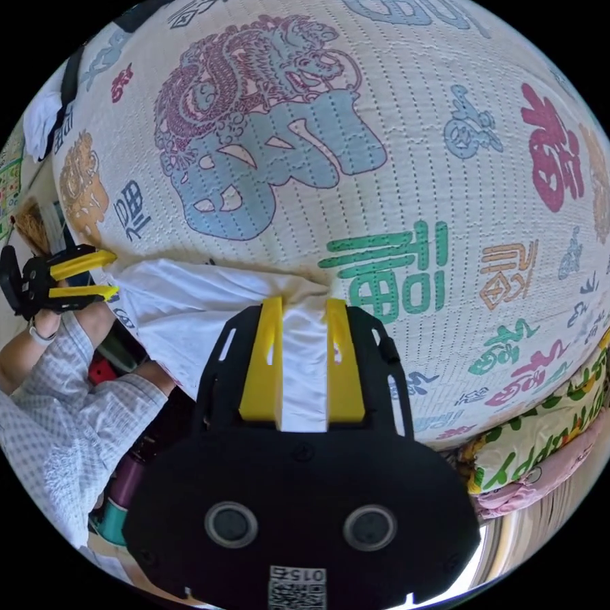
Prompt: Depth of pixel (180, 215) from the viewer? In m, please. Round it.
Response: About 0.13 m

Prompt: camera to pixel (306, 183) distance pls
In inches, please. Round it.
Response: About 4 in

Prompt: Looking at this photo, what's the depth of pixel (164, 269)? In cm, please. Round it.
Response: About 17 cm

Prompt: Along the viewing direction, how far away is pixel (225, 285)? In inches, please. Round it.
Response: About 7 in

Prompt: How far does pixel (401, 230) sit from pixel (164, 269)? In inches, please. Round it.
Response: About 9 in

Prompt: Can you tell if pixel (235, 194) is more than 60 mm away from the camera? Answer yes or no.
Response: Yes

